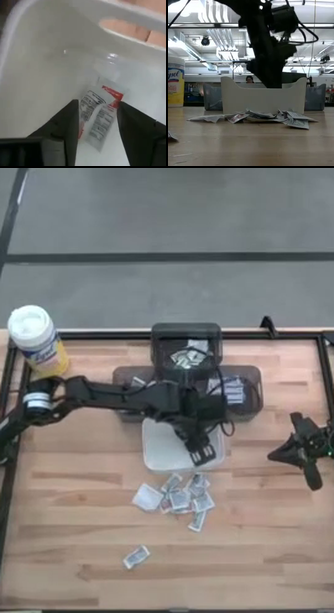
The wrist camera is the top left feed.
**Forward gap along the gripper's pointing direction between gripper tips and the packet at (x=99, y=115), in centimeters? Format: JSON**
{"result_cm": 2.6}

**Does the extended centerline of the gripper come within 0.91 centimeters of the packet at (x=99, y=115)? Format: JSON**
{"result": false}

